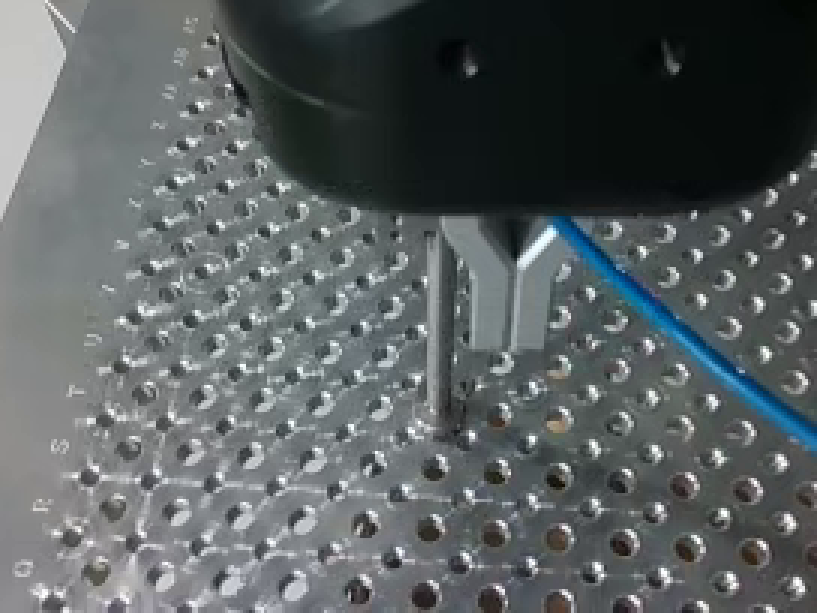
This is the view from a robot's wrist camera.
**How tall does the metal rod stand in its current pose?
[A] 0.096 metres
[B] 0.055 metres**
A

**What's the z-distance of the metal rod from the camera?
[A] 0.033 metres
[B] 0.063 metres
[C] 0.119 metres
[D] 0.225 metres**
D

